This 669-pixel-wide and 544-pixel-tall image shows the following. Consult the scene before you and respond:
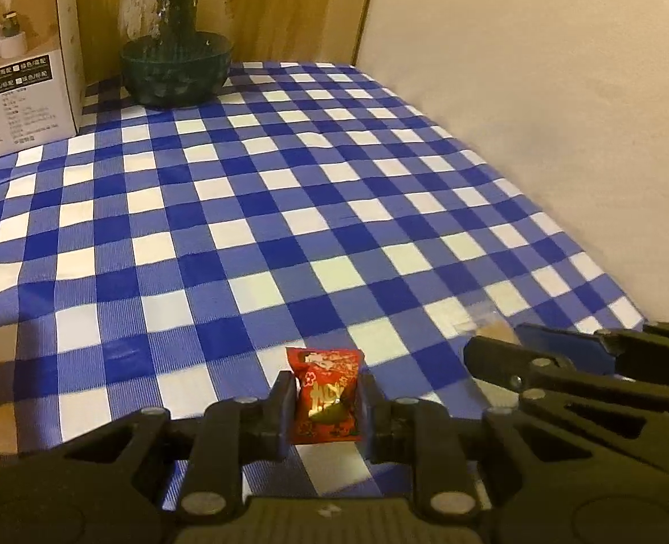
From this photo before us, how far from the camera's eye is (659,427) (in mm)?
77

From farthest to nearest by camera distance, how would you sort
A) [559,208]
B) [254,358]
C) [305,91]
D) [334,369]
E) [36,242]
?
[305,91] → [559,208] → [36,242] → [254,358] → [334,369]

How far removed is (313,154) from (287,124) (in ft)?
0.204

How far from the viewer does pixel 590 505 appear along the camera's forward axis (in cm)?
5.2

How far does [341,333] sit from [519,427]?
0.158 m

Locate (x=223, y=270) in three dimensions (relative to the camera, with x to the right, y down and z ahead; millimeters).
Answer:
(-69, -1, 257)

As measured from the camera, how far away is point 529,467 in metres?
0.066

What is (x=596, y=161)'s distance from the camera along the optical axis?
1.035 ft

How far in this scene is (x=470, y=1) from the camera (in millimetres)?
381

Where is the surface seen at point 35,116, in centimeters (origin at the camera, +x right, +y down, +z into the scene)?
(-27.7, -14.6, 30.3)

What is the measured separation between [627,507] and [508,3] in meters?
0.446

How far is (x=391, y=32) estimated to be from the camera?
0.509 metres

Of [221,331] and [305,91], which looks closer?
[221,331]

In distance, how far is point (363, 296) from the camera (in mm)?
262

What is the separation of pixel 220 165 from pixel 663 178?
36.8cm

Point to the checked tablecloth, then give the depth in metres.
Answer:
(237, 237), 0.279 metres

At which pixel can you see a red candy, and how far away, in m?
[326,394], 0.145 m

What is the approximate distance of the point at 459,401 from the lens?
0.218 metres

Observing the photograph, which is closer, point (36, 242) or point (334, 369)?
point (334, 369)
